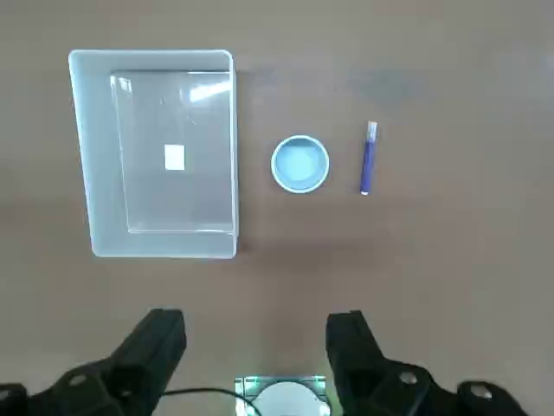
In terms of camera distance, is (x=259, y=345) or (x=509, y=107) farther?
(x=259, y=345)

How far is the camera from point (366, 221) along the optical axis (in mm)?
642

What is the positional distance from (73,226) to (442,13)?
771 mm

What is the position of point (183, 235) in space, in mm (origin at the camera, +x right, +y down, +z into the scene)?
(-185, 45, 640)

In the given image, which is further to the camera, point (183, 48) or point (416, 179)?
point (416, 179)

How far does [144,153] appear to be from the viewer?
2.011 feet

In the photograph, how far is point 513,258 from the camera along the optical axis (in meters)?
0.659

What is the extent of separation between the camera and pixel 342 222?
2.108 feet

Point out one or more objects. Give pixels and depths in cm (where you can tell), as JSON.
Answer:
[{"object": "purple marker", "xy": [368, 159], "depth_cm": 60.6}, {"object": "blue pencil holder", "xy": [300, 164], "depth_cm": 61.4}, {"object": "clear plastic box", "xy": [151, 58]}]

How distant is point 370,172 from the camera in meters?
0.612

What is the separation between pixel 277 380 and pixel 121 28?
2.454 ft

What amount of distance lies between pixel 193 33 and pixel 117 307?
1.801 feet

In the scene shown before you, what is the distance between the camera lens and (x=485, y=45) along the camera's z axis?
567 millimetres

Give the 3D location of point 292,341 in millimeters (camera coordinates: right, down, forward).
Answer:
(26, 275, 706)

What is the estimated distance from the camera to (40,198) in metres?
0.633

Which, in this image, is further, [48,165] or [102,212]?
[48,165]

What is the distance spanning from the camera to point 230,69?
0.487 m

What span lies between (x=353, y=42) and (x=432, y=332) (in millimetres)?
590
